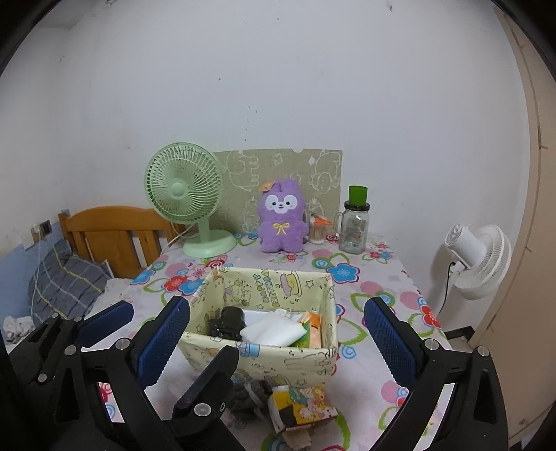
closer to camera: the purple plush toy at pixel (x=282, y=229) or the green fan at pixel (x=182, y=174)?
green fan
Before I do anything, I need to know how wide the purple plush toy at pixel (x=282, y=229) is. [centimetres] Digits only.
12.1
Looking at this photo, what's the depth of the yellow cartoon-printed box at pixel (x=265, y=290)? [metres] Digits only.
0.346
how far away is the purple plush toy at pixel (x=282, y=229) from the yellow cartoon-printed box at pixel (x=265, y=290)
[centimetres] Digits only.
26.0
